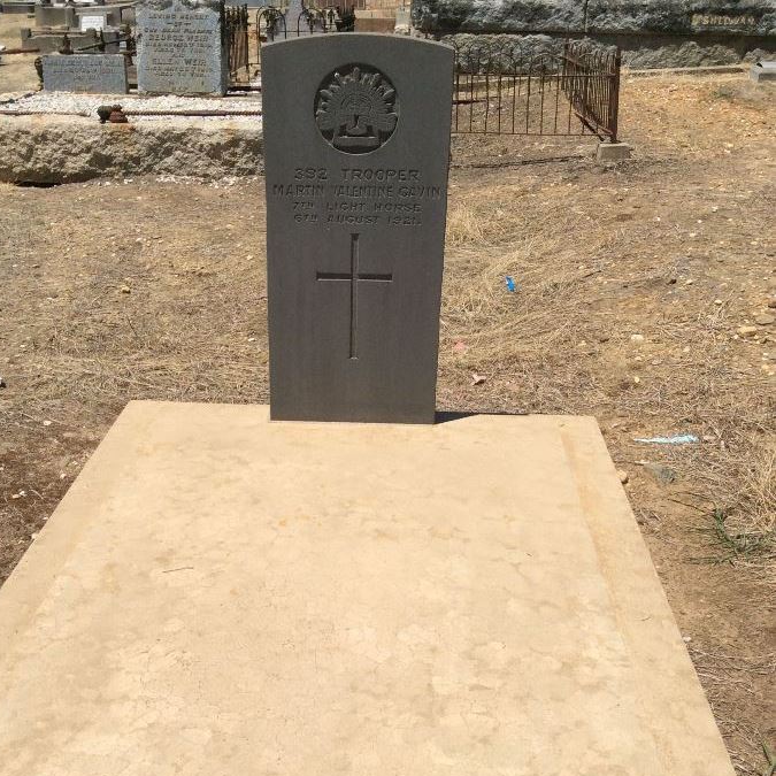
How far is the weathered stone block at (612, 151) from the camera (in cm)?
871.1
